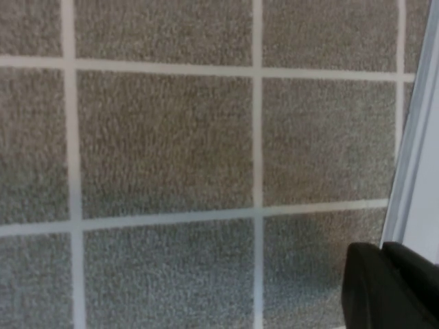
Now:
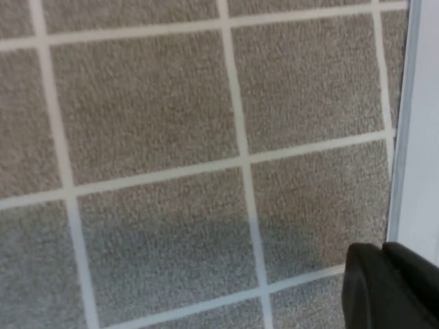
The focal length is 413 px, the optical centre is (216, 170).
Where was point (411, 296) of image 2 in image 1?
on the gripper
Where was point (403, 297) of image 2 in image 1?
on the gripper
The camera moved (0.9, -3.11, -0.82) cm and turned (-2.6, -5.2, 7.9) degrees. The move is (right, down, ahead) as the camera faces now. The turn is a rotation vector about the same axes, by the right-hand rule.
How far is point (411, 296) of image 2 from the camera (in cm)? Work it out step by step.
Match in image 1: it moves with the camera, so can't triangulate
Estimated depth ≈ 8.3 cm
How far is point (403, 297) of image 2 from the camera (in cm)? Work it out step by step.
Match in image 1: it moves with the camera, so can't triangulate
Estimated depth ≈ 8.2 cm
